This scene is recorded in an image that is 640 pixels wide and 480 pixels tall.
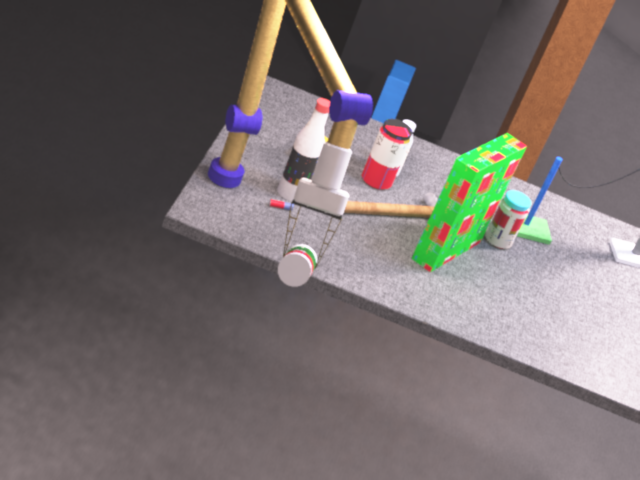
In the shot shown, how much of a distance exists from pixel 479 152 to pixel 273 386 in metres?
1.169

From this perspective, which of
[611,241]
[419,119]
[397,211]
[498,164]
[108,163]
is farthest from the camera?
[419,119]

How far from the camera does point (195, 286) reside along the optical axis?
3914 millimetres

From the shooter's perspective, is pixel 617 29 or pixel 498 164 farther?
pixel 617 29

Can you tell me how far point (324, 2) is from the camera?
225.56 inches

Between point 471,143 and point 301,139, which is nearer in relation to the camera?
point 301,139

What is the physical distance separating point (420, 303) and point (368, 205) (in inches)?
11.43

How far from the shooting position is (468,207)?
2780 millimetres

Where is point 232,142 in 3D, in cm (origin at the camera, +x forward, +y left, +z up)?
(279.5, 17.9, 20.0)

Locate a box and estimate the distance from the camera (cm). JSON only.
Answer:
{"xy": [468, 201], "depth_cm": 275.8}

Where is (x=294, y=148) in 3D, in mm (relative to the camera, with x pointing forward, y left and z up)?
(2830, 53, 190)

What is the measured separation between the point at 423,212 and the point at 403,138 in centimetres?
16.7

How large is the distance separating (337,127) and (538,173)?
2.838m

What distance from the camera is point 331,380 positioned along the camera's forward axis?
3.772m

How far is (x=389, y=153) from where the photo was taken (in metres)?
2.973

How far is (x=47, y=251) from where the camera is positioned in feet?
12.555

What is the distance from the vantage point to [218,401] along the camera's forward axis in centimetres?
355.8

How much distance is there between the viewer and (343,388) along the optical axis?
3761 millimetres
